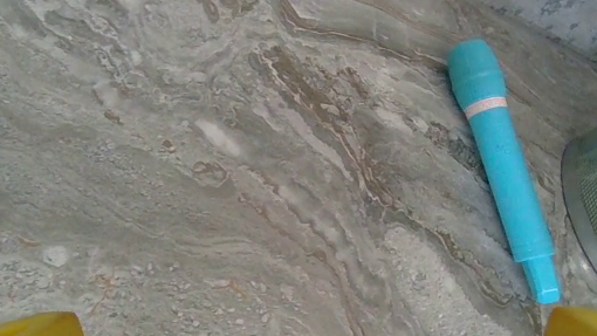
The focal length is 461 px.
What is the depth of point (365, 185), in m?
0.336
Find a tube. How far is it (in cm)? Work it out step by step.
Pixel: (503, 163)
Edges: (465, 40), (544, 303)
Size in pixels = sqrt((544 - 465)^2 + (303 - 40)^2) = 275 px
True size ≈ 23.3 cm
Distance = focal length * true size / size in pixels = 461 * 23.3 / 275 = 39.1 cm
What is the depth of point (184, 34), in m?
0.308
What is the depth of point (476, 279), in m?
0.357
